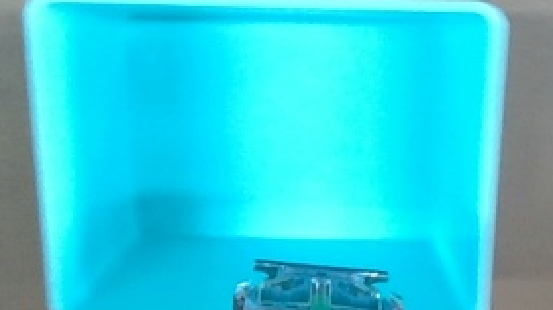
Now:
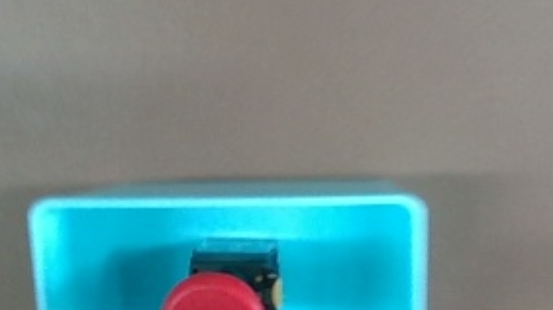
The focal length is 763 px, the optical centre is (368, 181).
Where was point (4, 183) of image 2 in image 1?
[0, 9]
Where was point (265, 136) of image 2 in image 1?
out of view
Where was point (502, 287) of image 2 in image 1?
out of view
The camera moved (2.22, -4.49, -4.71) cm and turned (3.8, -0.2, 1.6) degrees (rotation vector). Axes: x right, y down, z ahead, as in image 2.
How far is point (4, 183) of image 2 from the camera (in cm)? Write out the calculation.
Same point in image 1: (0, 9)
Lens distortion: small
With the camera's turn undone = (0, 9) rotated by (-3.8, 0.2, -1.6) degrees = (4, 72)
Disparity in y = 72 - 183 = -111 px
Pixels from centre = 72 - 181 = -109 px
Depth = (focal length * move down - pixels from centre * move ahead) / disparity = (763 * (-4.49) - (-109) * (-4.71)) / (-111) = (-3425.87 - 513.39) / (-111) = -3939.26 / (-111) = 35.5 cm
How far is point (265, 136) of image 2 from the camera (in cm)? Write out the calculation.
Same point in image 1: out of view, so can't triangulate
Estimated depth ~ 34.6 cm
